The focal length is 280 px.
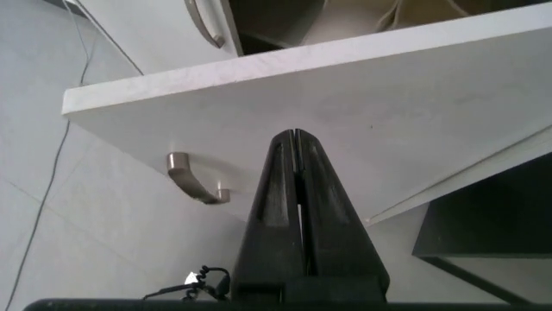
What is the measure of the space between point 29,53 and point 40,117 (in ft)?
1.20

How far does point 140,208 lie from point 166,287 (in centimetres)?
28.2

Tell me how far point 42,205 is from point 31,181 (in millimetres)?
121

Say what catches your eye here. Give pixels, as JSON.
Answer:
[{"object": "door handle", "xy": [189, 183]}]

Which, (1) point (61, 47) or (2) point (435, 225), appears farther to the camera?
(1) point (61, 47)

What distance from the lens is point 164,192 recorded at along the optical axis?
0.98 m

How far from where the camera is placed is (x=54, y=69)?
124.7cm

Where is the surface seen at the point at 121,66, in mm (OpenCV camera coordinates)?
(-642, -372, 1179)

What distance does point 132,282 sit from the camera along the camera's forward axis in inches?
36.35

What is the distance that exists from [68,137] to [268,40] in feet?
3.60

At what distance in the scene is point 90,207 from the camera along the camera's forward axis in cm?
102.0

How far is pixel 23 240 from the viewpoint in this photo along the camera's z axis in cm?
102.8

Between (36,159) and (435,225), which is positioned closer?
(435,225)

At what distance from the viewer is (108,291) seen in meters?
0.92

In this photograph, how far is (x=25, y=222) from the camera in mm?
1049

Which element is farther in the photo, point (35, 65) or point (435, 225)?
point (35, 65)

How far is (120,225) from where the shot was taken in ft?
3.22

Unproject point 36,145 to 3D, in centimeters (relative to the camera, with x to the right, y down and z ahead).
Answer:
(-96.8, -3.5, 114.0)
